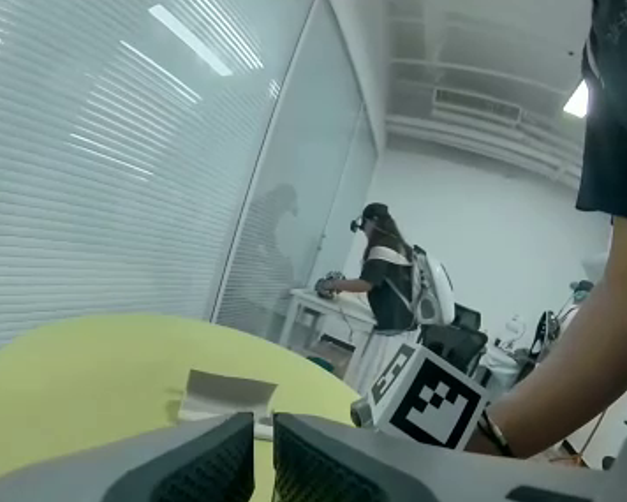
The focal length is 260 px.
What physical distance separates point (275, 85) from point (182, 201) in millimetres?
676

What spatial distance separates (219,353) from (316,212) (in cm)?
123.9

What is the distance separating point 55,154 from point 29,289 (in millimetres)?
311

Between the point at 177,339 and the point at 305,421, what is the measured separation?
64.7 centimetres

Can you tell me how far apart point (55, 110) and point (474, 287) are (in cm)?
298.5

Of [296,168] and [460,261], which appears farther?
[460,261]

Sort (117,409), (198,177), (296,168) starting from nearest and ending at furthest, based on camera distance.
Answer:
(117,409) < (198,177) < (296,168)

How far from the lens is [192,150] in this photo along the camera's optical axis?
76.3cm

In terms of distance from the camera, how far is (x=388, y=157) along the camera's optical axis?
2.742 meters

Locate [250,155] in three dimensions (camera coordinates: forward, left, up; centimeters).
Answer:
(104.0, 24.3, 39.1)

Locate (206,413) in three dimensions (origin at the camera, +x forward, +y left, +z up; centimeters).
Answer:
(36.1, 16.8, -26.6)

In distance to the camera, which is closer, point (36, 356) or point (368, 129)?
point (36, 356)

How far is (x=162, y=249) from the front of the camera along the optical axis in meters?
0.741

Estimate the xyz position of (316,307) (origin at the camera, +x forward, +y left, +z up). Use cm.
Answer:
(154.8, -2.0, -33.1)

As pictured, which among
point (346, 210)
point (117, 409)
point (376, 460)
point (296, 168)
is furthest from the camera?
point (346, 210)

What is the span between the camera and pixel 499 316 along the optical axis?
2331 mm

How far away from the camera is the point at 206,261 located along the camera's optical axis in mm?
946

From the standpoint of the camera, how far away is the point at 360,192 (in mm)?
2554

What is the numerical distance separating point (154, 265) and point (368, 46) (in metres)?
2.063

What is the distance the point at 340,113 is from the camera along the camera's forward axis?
1695mm

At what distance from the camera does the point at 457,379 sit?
0.534ft

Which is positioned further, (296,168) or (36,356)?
(296,168)

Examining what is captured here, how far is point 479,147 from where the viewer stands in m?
2.410
